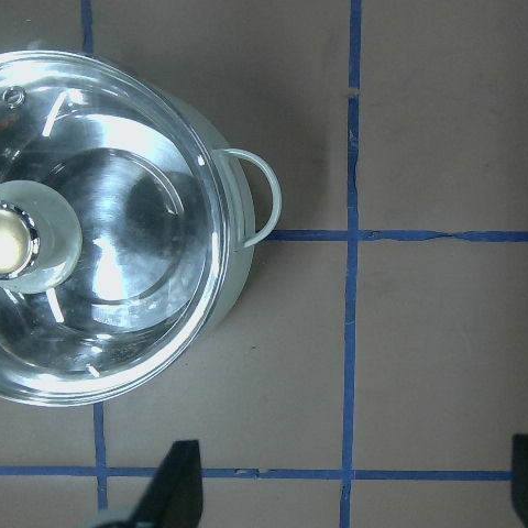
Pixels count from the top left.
Prompt: What's the left-right separation from the fingertips to the lid? (in inches) Use signs: + is left.
Response: 6.7

Prompt: How far in front of the tool tip does the lid sit along the gripper's axis, ignoring sideways offset? (in inches)
Response: 10.8

Prompt: How far above or below the gripper's pointing line does the lid sit in the in-hand camera? (in inches) Positive means up.
Response: 2.8

